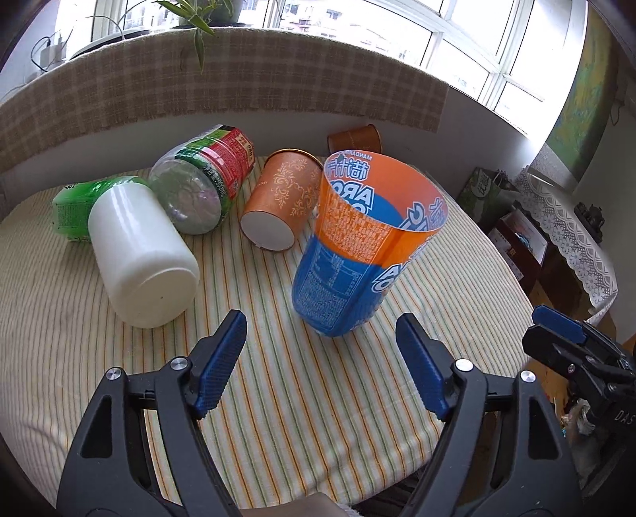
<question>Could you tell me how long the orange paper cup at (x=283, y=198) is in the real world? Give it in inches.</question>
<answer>4.1 in</answer>
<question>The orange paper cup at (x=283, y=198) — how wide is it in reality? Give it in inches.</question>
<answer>2.1 in</answer>
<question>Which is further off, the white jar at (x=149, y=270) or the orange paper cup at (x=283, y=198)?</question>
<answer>The orange paper cup</answer>
